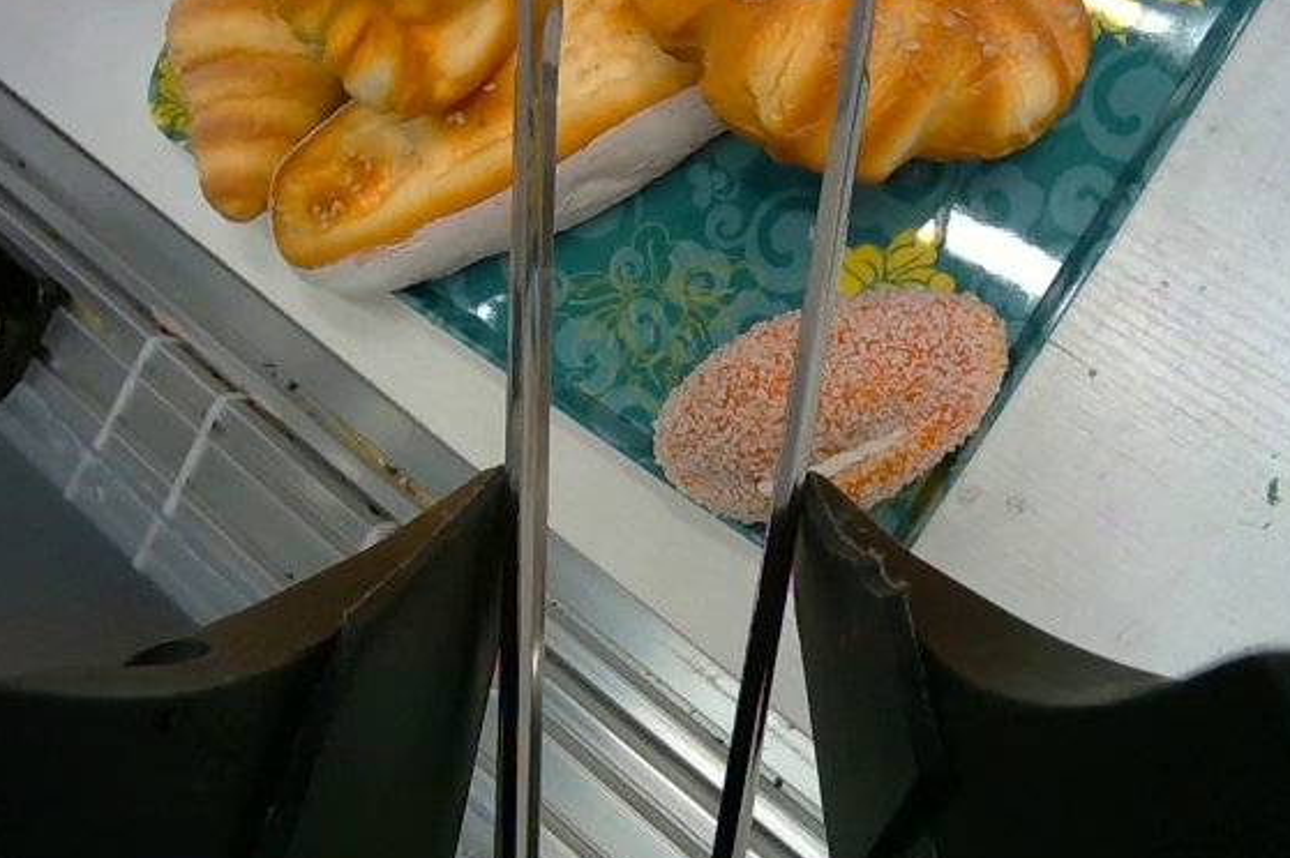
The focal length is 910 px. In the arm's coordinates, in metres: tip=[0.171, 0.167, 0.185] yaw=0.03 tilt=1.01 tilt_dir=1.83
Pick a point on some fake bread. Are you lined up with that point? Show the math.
Fake bread: at (384, 204)
Spot straight below the gripper: (839, 476)
Error right in the image ≈ -0.146 m
Error up in the image ≈ 0.092 m
Image right, in the arm's axes = (cos(yaw), sin(yaw)) = (cos(0.03), sin(0.03)) = (1.000, 0.030)
Image up, in the arm's axes = (-sin(yaw), cos(yaw)) = (-0.030, 1.000)
Move = error right × image right + error up × image up = -0.146 × (1.000, 0.030) + 0.092 × (-0.030, 1.000) = (-0.149, 0.088) m
Goal = tip + move = (0.171, 0.167) + (-0.149, 0.088) = (0.022, 0.255) m
Distance to move = √((-0.149)² + 0.088²) = 0.173 m
Lined up (within 0.02 m)? 0.173 ≥ 0.02, so no
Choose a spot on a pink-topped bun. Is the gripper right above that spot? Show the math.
Pink-topped bun: at (917, 358)
Spot straight below the gripper: (839, 476)
Error right in the image ≈ 0.031 m
Error up in the image ≈ 0.034 m
Image right, in the arm's axes = (cos(yaw), sin(yaw)) = (cos(0.03), sin(0.03)) = (1.000, 0.030)
Image up, in the arm's axes = (-sin(yaw), cos(yaw)) = (-0.030, 1.000)
Move = error right × image right + error up × image up = 0.031 × (1.000, 0.030) + 0.034 × (-0.030, 1.000) = (0.030, 0.035) m
Goal = tip + move = (0.171, 0.167) + (0.030, 0.035) = (0.201, 0.202) m
Distance to move = √(0.030² + 0.035²) = 0.046 m
Lined up (within 0.02 m)? 0.046 ≥ 0.02, so no
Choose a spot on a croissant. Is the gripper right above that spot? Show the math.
Croissant: at (257, 88)
Spot straight below the gripper: (839, 476)
Error right in the image ≈ -0.210 m
Error up in the image ≈ 0.144 m
Image right, in the arm's axes = (cos(yaw), sin(yaw)) = (cos(0.03), sin(0.03)) = (1.000, 0.030)
Image up, in the arm's axes = (-sin(yaw), cos(yaw)) = (-0.030, 1.000)
Move = error right × image right + error up × image up = -0.210 × (1.000, 0.030) + 0.144 × (-0.030, 1.000) = (-0.214, 0.138) m
Goal = tip + move = (0.171, 0.167) + (-0.214, 0.138) = (-0.043, 0.305) m
Distance to move = √((-0.214)² + 0.138²) = 0.255 m
Lined up (within 0.02 m)? 0.255 ≥ 0.02, so no
